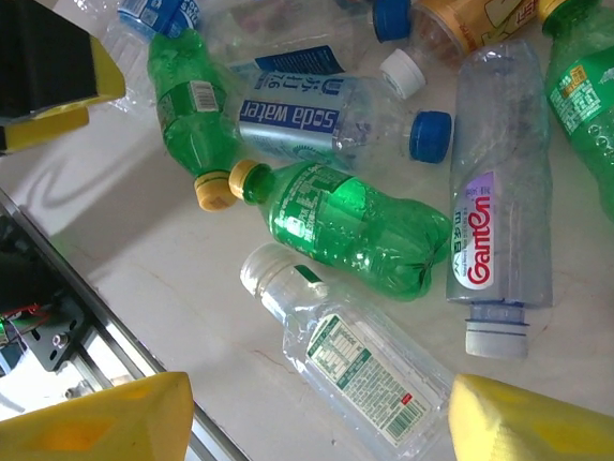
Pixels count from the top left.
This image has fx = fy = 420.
If the green label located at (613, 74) were picked up and set down at the small green bottle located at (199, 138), which way would it have moved across the image: left or right?
left
Seen from the camera, does the small green bottle appear closer or farther than the green label?
farther
